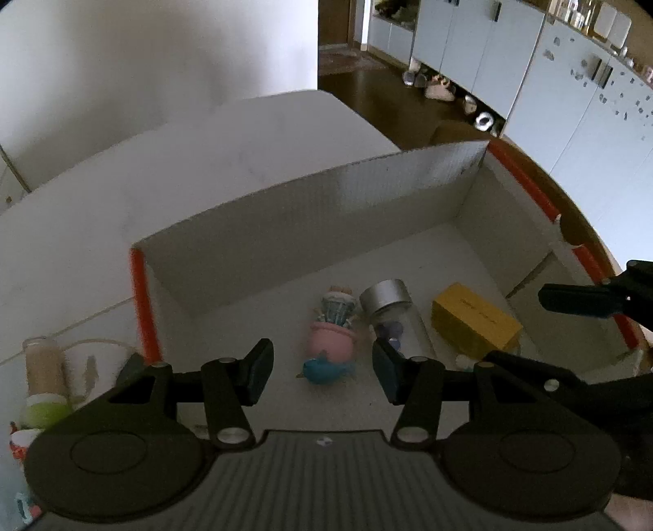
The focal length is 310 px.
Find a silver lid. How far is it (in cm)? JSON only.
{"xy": [384, 293], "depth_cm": 22.5}
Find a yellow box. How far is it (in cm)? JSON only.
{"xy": [463, 317], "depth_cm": 20.9}
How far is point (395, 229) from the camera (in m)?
0.271
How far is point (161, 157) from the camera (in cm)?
35.4
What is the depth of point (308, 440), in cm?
5.9
